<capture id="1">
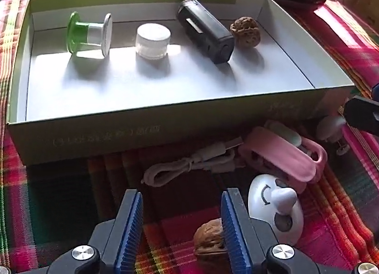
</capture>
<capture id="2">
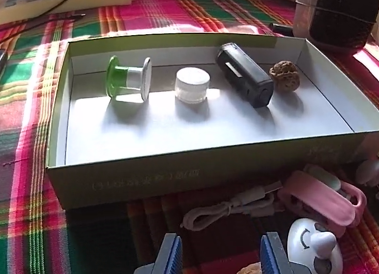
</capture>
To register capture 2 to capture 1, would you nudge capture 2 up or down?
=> Up.
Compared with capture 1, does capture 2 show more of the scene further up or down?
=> Up.
